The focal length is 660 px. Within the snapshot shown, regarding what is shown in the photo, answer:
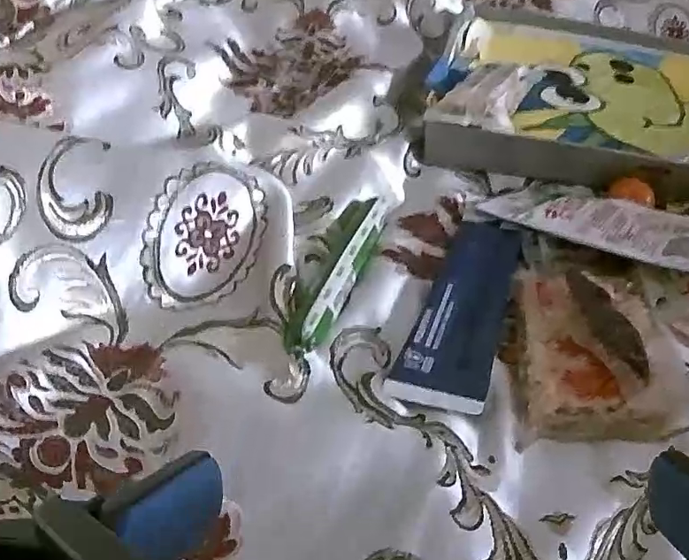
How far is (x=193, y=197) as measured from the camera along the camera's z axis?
1.102 feet

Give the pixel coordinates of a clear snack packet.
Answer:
(490, 100)

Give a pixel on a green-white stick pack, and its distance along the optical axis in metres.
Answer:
(340, 277), 0.328 metres

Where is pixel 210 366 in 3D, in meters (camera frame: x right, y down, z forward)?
(-0.059, 0.037, 0.285)

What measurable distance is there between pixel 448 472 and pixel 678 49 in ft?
1.848

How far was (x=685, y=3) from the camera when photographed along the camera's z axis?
0.640m

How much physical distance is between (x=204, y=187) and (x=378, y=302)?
0.357 feet

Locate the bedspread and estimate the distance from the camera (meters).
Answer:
(74, 184), 0.314 meters

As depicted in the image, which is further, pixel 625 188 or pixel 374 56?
pixel 374 56

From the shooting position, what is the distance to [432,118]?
1.471 ft

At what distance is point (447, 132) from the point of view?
0.457 meters

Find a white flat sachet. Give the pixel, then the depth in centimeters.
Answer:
(623, 228), 37.0 centimeters

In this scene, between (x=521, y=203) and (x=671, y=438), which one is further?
(x=521, y=203)

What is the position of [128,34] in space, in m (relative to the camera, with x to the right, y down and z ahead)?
(-0.168, -0.185, 0.462)

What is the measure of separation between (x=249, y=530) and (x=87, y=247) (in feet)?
0.537

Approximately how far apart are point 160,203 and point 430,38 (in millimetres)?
401

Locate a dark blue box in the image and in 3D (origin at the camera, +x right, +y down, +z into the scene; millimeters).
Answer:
[455,317], at (54, 18, 324)

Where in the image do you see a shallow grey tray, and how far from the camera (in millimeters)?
(640,171), 428 millimeters

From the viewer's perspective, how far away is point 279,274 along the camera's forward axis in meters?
0.321

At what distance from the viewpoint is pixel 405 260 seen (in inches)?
14.25

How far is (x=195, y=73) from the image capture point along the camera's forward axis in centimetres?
48.5

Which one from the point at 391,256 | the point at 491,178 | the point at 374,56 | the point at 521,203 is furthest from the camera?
the point at 374,56

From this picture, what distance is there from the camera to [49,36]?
497 millimetres
